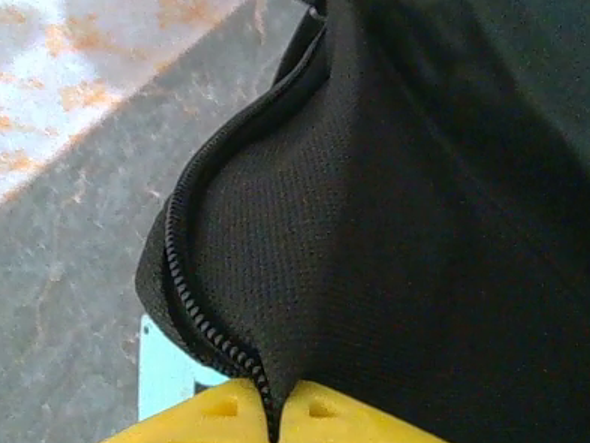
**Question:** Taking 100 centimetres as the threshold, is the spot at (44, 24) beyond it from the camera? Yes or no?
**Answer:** No.

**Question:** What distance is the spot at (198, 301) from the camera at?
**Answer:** Approx. 10.6 centimetres.

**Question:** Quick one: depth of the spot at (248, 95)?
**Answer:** Approx. 49.5 centimetres.

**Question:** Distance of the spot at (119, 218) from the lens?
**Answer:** Approx. 58.1 centimetres.

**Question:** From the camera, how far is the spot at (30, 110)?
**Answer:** Approx. 54.7 centimetres.

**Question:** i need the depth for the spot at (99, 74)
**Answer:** Approx. 53.3 centimetres.

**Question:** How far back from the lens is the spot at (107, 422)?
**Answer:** Approx. 59.1 centimetres.

